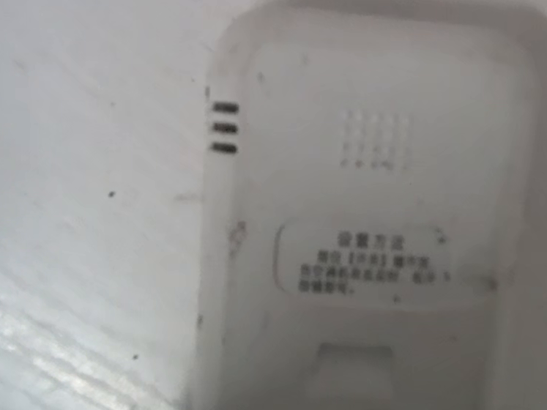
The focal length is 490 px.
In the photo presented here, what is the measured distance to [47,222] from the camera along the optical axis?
0.314 ft

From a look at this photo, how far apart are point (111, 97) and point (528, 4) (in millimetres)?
75

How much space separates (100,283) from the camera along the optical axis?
9.8cm

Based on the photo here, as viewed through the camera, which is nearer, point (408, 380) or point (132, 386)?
point (408, 380)

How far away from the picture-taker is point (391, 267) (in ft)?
0.256

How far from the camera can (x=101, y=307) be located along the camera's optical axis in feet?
0.325

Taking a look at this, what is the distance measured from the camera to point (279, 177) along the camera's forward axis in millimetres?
78

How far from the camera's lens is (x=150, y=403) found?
0.103m

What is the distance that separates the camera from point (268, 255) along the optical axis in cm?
8.0

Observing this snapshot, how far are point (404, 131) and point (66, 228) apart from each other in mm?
63

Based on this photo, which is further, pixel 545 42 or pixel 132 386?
pixel 132 386

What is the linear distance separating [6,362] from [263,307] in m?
0.055

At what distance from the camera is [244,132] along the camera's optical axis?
7.6 centimetres

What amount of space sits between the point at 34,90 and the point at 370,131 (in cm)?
5.8

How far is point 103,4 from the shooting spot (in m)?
0.086

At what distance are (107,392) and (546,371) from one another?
0.288 feet

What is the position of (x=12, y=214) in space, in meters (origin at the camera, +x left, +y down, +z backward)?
(0.046, 0.001, -0.096)

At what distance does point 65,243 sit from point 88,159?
0.015m

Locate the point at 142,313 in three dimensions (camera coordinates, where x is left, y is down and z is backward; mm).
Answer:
(24, 19, -99)

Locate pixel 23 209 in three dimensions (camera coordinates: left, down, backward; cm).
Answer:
(4.3, 0.0, -9.6)
